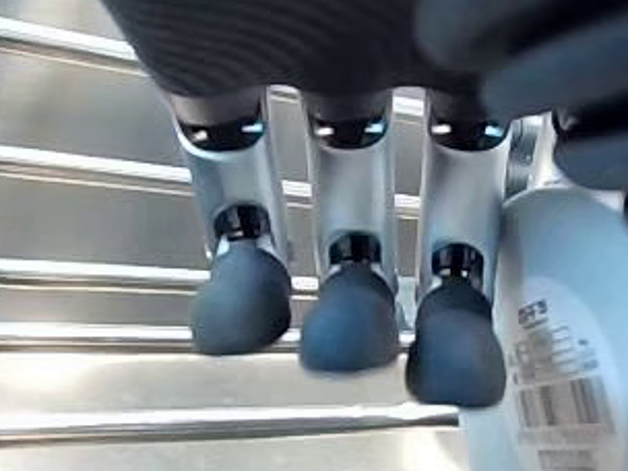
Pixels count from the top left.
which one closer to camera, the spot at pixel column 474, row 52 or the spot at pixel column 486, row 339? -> Closer: the spot at pixel column 474, row 52
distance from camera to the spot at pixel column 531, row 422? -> Approximately 11.3 cm.
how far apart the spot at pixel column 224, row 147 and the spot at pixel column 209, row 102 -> It comes to 1.6 cm.
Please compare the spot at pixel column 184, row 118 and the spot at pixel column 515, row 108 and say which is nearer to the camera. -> It's the spot at pixel column 515, row 108.
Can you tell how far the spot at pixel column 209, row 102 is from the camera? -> About 10.7 cm from the camera.
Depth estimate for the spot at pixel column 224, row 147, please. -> Its depth is about 12.2 cm.
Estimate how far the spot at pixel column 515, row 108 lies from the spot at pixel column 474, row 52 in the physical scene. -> The distance is about 1.0 cm.
